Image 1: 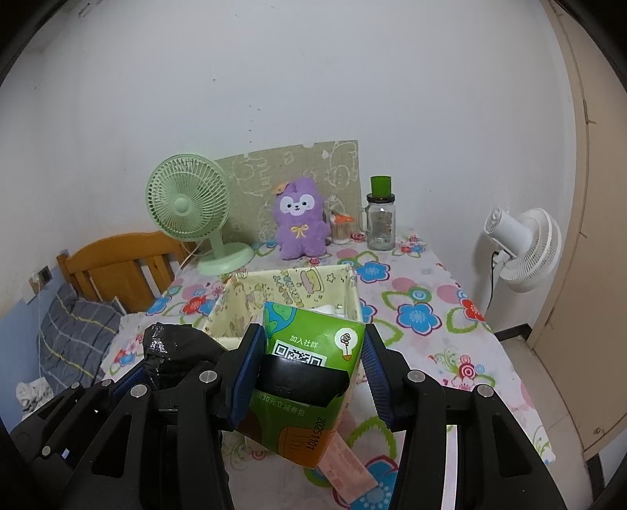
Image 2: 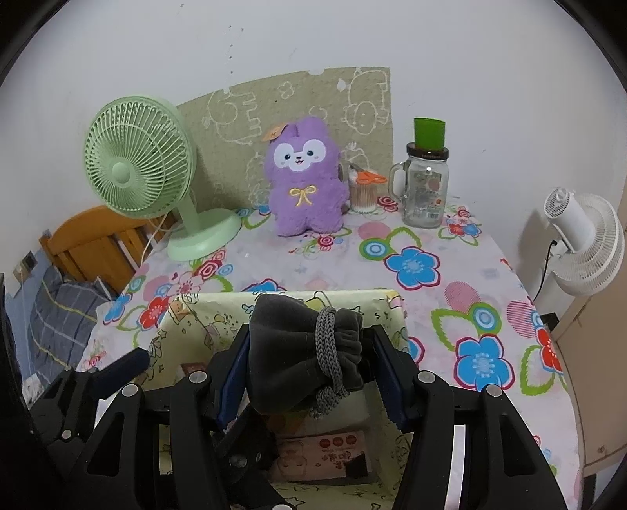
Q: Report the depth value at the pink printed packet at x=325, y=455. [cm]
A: 15.1 centimetres
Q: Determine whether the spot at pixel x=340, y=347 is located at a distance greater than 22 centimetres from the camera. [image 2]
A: No
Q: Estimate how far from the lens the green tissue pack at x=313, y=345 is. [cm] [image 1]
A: 10.0 centimetres
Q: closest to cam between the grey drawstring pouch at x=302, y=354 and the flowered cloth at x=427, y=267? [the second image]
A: The grey drawstring pouch
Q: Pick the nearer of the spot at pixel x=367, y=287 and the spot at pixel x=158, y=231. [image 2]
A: The spot at pixel x=367, y=287
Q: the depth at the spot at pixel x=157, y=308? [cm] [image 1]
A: 49.3 centimetres
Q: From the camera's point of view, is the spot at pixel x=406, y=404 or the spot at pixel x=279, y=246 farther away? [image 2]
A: The spot at pixel x=279, y=246
